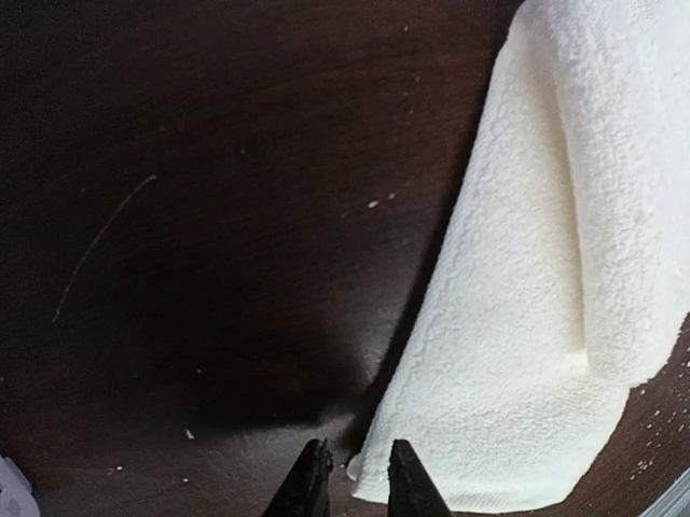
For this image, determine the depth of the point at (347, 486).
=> Approximately 115 millimeters.
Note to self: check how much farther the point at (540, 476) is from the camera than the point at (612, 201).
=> Approximately 37 millimeters.
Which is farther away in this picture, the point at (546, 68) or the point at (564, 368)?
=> The point at (564, 368).
